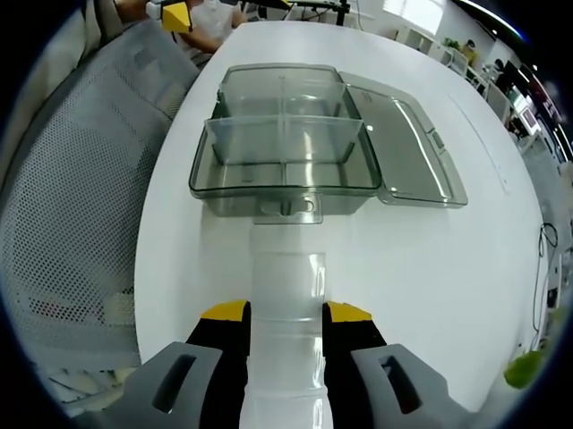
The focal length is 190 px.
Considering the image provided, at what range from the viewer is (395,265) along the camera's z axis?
0.436 feet

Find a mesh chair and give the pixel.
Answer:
(81, 179)

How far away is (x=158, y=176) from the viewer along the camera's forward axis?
0.156 metres

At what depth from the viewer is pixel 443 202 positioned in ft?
0.394

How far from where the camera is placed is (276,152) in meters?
0.151

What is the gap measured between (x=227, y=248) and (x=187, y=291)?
0.048m

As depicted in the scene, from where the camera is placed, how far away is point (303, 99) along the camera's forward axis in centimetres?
19.5

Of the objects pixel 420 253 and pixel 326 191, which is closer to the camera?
pixel 326 191

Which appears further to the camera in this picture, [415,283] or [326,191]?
[415,283]

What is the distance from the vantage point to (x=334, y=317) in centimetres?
8.3

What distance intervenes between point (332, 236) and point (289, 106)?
0.152 meters

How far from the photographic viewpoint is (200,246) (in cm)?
13.5

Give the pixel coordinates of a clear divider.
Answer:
(285, 269)

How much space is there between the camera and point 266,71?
15.8 cm

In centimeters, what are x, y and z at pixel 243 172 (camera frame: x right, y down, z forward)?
(-3.8, -3.9, 15.6)

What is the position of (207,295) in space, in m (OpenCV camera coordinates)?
(-0.059, 0.057, 0.122)

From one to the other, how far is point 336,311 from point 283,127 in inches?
4.76

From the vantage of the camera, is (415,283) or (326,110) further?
(326,110)

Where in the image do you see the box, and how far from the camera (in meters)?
(286,179), 0.155 meters

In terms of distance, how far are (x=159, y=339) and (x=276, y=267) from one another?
120mm
